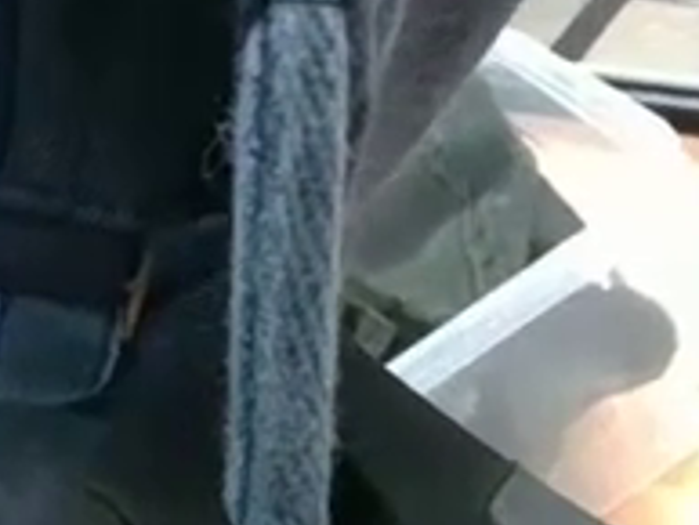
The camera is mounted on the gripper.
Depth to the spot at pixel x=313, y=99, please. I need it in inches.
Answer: 2.7
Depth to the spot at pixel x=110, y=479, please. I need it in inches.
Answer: 2.9
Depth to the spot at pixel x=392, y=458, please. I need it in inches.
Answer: 3.1
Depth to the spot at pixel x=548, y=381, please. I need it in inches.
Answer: 17.0
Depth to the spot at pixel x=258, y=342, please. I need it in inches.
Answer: 2.8
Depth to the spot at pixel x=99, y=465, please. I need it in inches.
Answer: 2.9
